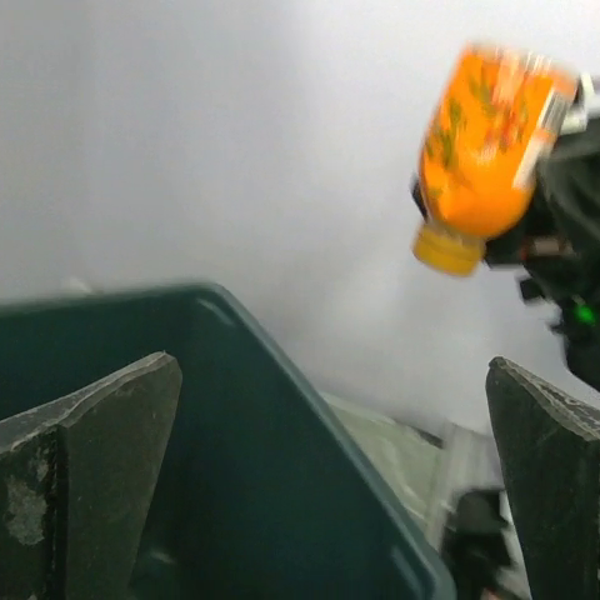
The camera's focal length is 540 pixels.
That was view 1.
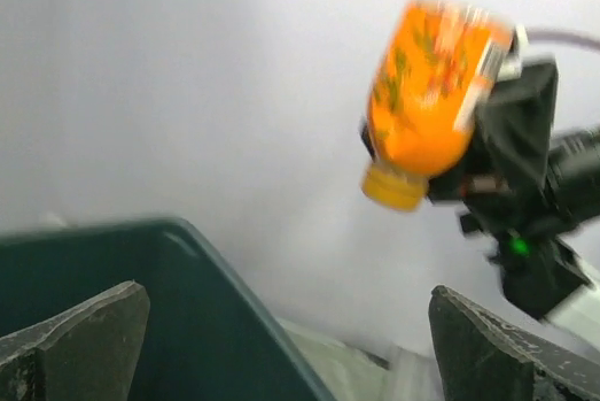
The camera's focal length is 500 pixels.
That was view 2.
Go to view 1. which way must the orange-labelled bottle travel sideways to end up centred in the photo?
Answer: left
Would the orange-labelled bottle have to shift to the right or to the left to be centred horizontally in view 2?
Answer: left
